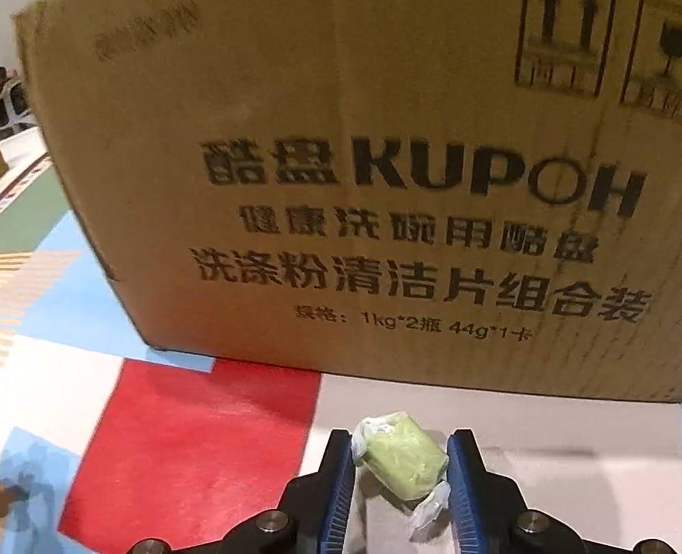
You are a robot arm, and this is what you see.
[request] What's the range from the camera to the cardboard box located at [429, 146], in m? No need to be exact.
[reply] 0.08m
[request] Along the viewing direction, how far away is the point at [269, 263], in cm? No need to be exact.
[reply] 12cm
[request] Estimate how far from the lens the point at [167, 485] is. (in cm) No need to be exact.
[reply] 13cm
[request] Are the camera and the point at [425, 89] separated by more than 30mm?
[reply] yes
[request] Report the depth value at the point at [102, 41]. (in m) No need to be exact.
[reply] 0.08m
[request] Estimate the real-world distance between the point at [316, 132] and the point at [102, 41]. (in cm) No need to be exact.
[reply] 6cm
